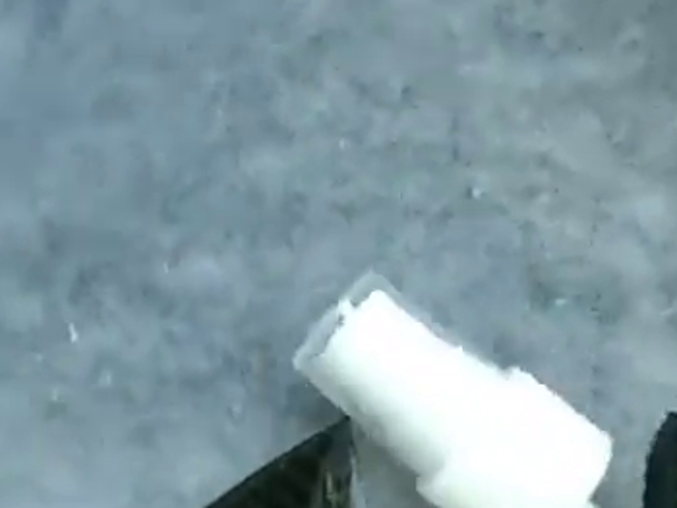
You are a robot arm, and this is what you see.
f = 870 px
what depth is pixel (267, 234) at
In cm, please. Round it. Say it as you would aloud.
Thirteen centimetres
For this image, determine the depth of pixel (358, 60). In cm, please. Round it. Say it as you would aloud.
Twelve centimetres
Pixel (45, 72) is how far from the camera? In cm, please. Round it. Say it as you would aloud.
Thirteen centimetres
Please determine how far apart pixel (111, 18) and pixel (358, 60) are. In cm, please. Round it. Say it as you would aloud.
Three centimetres
Taking depth into account, what's the distance between pixel (178, 485) and pixel (45, 72)? In cm, please. Round it. Say it as you would aloud.
Six centimetres
Determine whether pixel (178, 485) is positioned at a distance of less than 28 centimetres from the camera.
Yes
